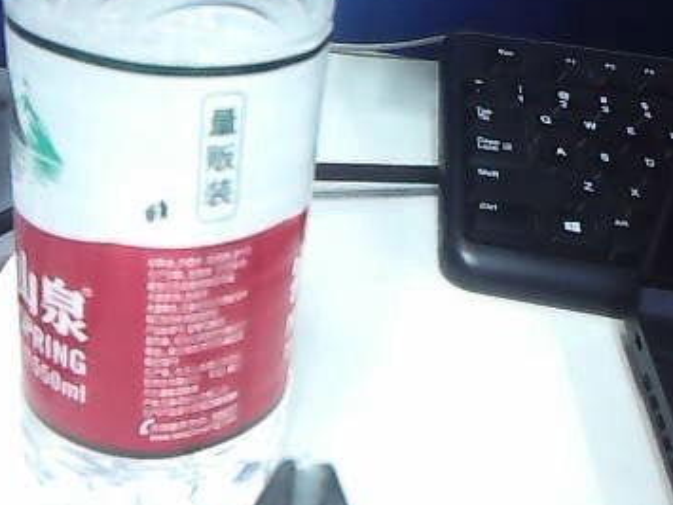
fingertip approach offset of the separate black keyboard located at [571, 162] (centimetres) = 23.4
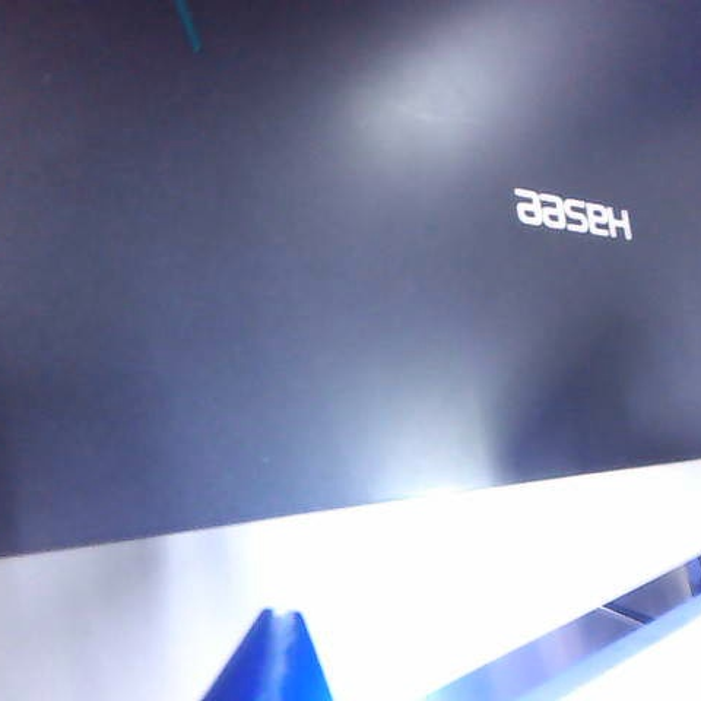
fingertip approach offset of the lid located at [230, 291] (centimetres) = 5.2
